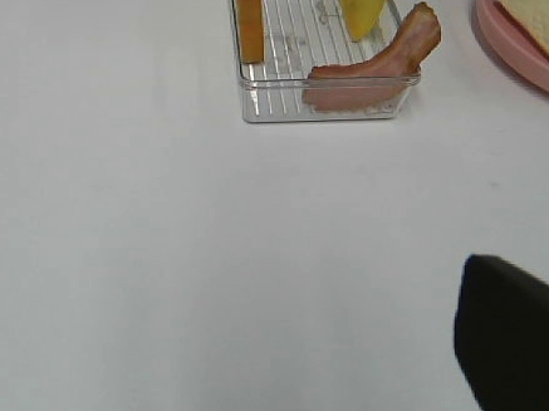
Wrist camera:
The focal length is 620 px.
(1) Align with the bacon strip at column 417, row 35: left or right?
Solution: Looks like right.
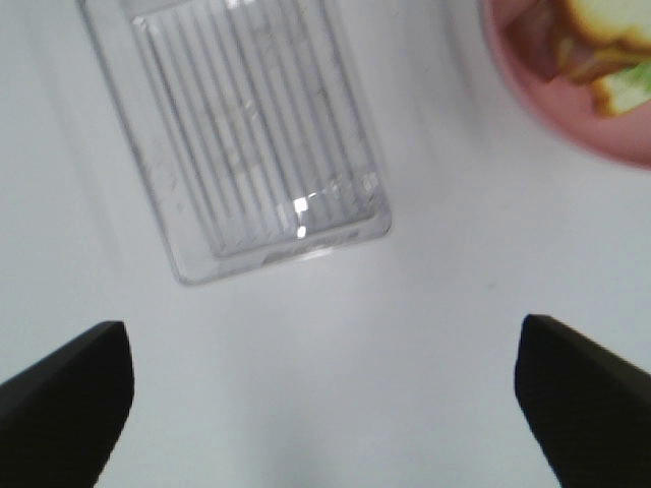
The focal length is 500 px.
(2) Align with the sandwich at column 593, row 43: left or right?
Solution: Looks like right.
